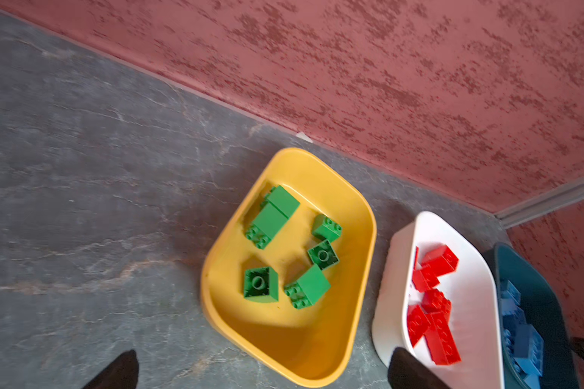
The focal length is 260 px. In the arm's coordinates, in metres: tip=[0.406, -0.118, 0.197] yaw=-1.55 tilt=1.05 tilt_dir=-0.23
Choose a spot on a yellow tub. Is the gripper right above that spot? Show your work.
Yellow tub: pixel (302, 341)
Going straight down, the gripper lands at: (182, 375)
Gap right in the image ≈ 0.130 m
Gap up in the image ≈ 0.030 m
Image right, in the arm's axes = (cos(yaw), sin(yaw)) = (cos(-1.55), sin(-1.55)) = (0.021, -1.000)
Image up, in the arm's axes = (-sin(yaw), cos(yaw)) = (1.000, 0.021)
Move = gap right × image right + gap up × image up = 0.130 × (0.021, -1.000) + 0.030 × (1.000, 0.021) = (0.033, -0.129) m
Target = tip + move = (0.406, -0.118) + (0.033, -0.129) = (0.439, -0.247) m
Distance to move = √(0.033² + (-0.129)²) = 0.133 m
Lined up (within 0.02 m)? 0.133 ≥ 0.02, so no
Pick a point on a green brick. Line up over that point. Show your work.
Green brick: pixel (259, 279)
Going straight down, the gripper lands at: (182, 375)
Gap right in the image ≈ 0.069 m
Gap up in the image ≈ 0.088 m
Image right, in the arm's axes = (cos(yaw), sin(yaw)) = (cos(-1.55), sin(-1.55)) = (0.021, -1.000)
Image up, in the arm's axes = (-sin(yaw), cos(yaw)) = (1.000, 0.021)
Move = gap right × image right + gap up × image up = 0.069 × (0.021, -1.000) + 0.088 × (1.000, 0.021) = (0.089, -0.067) m
Target = tip + move = (0.406, -0.118) + (0.089, -0.067) = (0.495, -0.185) m
Distance to move = √(0.089² + (-0.067)²) = 0.111 m
Lined up before moving (within 0.02 m)? 0.111 ≥ 0.02, so no
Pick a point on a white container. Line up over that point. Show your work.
White container: pixel (474, 378)
Going straight down, the gripper lands at: (182, 375)
Gap right in the image ≈ 0.373 m
Gap up in the image ≈ -0.006 m
Image right, in the arm's axes = (cos(yaw), sin(yaw)) = (cos(-1.55), sin(-1.55)) = (0.021, -1.000)
Image up, in the arm's axes = (-sin(yaw), cos(yaw)) = (1.000, 0.021)
Move = gap right × image right + gap up × image up = 0.373 × (0.021, -1.000) + (-0.006) × (1.000, 0.021) = (0.002, -0.373) m
Target = tip + move = (0.406, -0.118) + (0.002, -0.373) = (0.408, -0.491) m
Distance to move = √(0.002² + (-0.373)²) = 0.373 m
Lined up before moving (within 0.02 m)? 0.373 ≥ 0.02, so no
